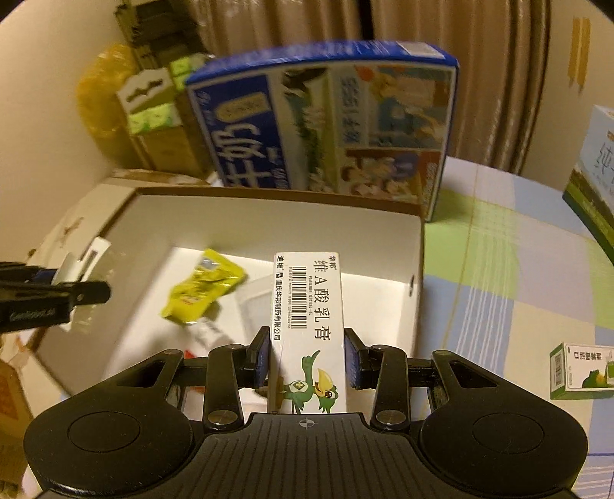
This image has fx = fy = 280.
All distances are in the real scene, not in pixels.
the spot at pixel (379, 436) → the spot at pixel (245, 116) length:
30.8 centimetres
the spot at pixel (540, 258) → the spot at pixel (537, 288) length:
5.6 centimetres
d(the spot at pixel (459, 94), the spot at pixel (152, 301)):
146.0 centimetres
